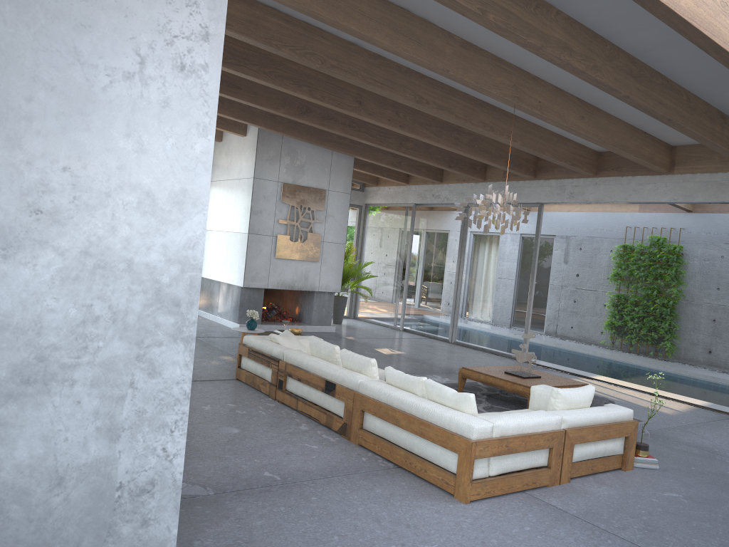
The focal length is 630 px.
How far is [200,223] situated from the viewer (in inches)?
81.0

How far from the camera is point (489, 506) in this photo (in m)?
4.20

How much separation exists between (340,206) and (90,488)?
10.3m

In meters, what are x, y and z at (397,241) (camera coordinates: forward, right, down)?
(13.84, 0.73, -0.71)

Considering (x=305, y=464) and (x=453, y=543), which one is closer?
(x=453, y=543)

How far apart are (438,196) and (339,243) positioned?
7.55 feet

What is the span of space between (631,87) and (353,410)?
161 inches

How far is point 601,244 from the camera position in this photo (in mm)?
14508

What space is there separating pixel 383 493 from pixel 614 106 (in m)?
5.67

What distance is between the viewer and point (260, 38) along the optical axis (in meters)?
6.40

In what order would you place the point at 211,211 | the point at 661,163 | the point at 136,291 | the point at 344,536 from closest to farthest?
the point at 136,291, the point at 344,536, the point at 661,163, the point at 211,211

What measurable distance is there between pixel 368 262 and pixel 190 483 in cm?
963

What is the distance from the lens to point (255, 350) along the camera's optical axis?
684 cm

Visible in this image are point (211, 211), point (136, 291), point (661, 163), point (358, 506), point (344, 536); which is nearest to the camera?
point (136, 291)

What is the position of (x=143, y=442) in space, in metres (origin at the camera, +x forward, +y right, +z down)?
(2.01, -0.70, 0.54)

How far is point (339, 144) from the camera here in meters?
11.2

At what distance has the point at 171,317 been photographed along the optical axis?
2.03 metres

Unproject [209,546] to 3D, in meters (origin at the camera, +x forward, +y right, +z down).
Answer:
(3.26, -0.80, 1.41)

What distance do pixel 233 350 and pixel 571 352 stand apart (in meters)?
7.63

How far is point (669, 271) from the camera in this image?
42.3 ft

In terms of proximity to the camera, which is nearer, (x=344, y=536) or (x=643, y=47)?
(x=344, y=536)

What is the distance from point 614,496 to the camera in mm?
4622

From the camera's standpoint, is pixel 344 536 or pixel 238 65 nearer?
pixel 344 536
